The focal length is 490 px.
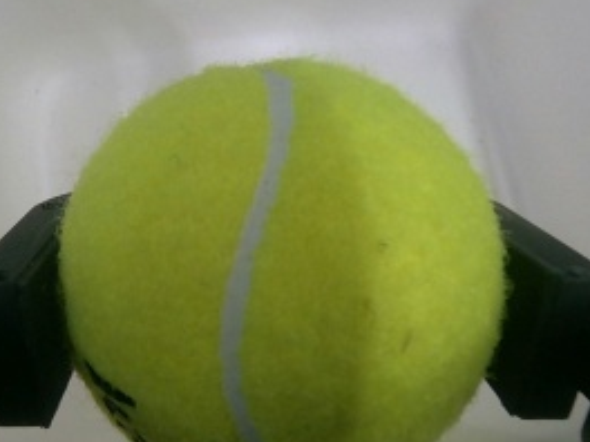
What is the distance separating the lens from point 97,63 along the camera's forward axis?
224mm

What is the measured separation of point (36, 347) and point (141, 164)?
0.034 metres

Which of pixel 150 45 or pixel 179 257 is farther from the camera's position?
pixel 150 45

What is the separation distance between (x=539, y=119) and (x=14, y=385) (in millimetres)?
238

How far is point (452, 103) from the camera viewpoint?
0.258 meters

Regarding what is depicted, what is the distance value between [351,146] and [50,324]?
5.5 cm

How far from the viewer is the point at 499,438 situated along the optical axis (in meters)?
0.223

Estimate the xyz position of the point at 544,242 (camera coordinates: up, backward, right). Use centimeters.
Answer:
(-0.4, -8.8, 4.2)

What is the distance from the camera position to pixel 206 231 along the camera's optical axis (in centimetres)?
5.8

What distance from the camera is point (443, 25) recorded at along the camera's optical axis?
26.0 cm

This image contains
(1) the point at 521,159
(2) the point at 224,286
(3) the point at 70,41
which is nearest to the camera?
(2) the point at 224,286

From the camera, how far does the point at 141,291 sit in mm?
58

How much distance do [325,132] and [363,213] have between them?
11mm

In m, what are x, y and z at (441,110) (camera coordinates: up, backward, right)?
(0.055, -0.257, 0.072)

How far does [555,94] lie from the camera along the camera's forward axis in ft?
0.755

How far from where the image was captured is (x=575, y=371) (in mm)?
82

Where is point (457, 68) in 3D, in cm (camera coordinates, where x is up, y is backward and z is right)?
(7.7, -26.0, 8.0)

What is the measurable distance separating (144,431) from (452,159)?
5.7 cm

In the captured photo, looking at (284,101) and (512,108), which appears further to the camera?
(512,108)

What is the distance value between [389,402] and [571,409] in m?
0.041

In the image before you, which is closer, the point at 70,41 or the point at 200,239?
the point at 200,239

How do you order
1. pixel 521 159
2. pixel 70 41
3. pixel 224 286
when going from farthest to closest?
pixel 521 159 > pixel 70 41 > pixel 224 286

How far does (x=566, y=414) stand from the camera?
85mm
